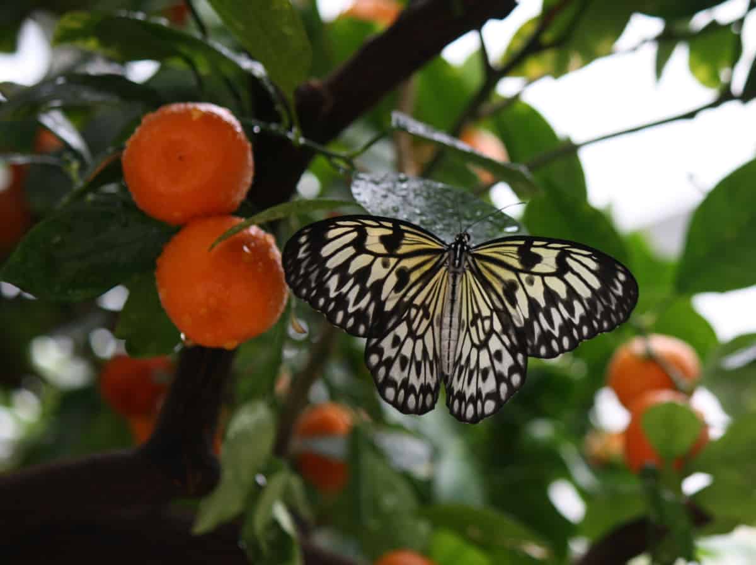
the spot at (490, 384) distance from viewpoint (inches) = 15.5
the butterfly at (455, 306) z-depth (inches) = 16.1
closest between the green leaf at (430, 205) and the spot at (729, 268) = green leaf at (430, 205)
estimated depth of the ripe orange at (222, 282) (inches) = 15.4
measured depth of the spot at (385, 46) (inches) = 17.3
